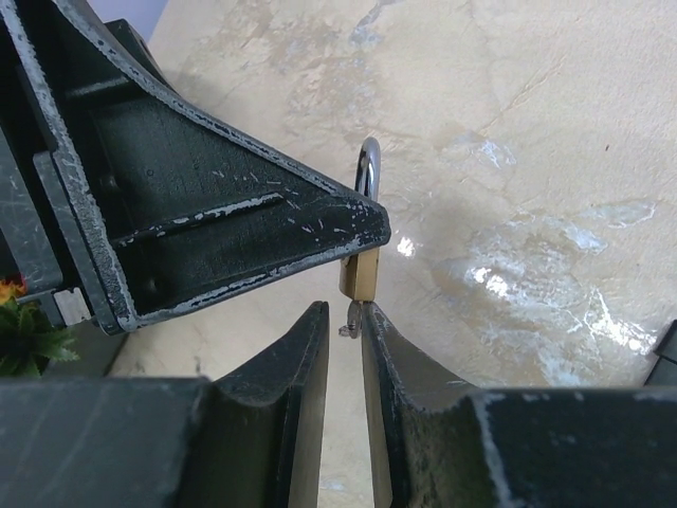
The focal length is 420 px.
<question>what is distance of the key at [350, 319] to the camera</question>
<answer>Somewhere near 15.7 centimetres.</answer>
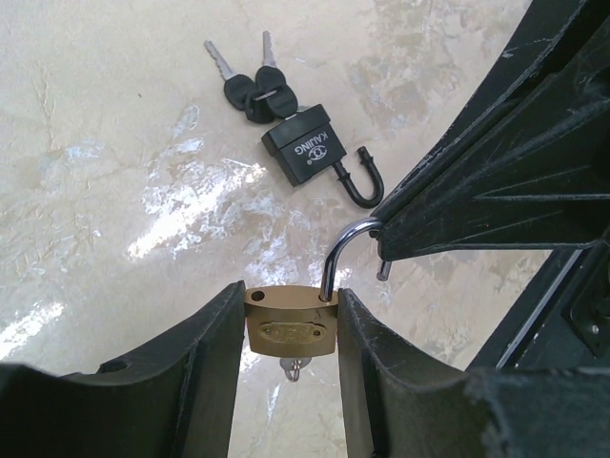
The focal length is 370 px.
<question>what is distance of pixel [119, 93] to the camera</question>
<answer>Somewhere near 26.9 centimetres.</answer>
